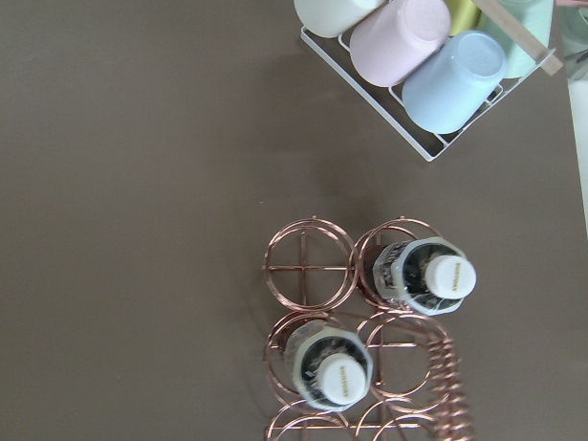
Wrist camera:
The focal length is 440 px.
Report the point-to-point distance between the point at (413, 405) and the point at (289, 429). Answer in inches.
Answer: 5.3
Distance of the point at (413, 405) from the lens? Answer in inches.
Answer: 18.9
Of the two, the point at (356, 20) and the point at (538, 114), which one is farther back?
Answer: point at (538, 114)
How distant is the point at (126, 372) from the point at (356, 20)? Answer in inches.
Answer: 16.4
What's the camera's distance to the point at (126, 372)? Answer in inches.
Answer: 18.7
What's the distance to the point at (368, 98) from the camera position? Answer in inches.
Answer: 20.2
